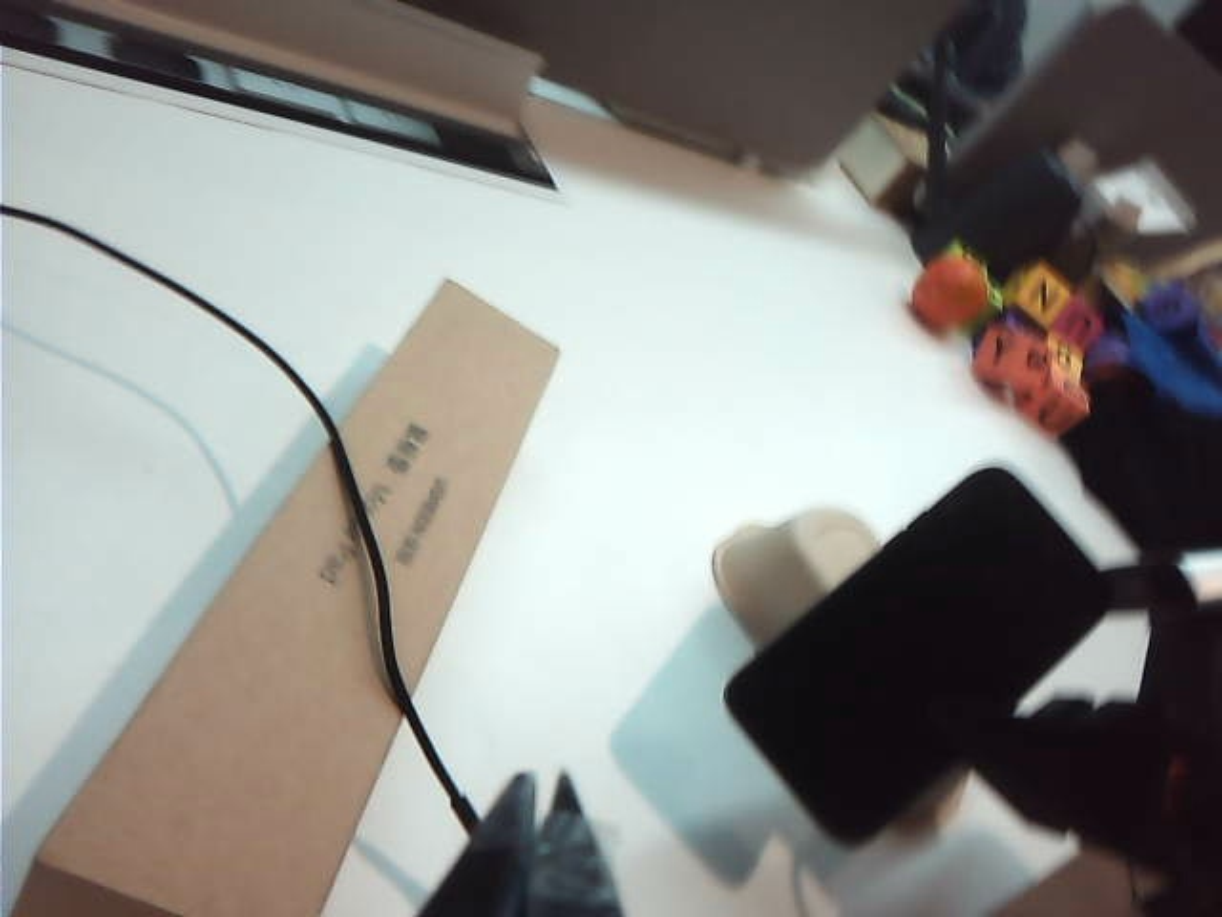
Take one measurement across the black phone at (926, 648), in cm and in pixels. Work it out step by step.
Physical size ~ 15.9 cm
Edge pixels: (780, 775), (1064, 531)
Size in the image = sqrt((1064 - 780)**2 + (775 - 531)**2) = 374 px
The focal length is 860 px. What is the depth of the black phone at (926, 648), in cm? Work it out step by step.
Distance = focal length * physical size / size in the image = 860 * 15.9 / 374 = 36.6 cm
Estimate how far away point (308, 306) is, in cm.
45.7
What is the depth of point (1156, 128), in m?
1.13
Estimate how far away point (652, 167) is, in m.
0.83
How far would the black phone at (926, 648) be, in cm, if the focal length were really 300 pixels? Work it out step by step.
Distance = focal length * physical size / size in the image = 300 * 15.9 / 374 = 12.8 cm
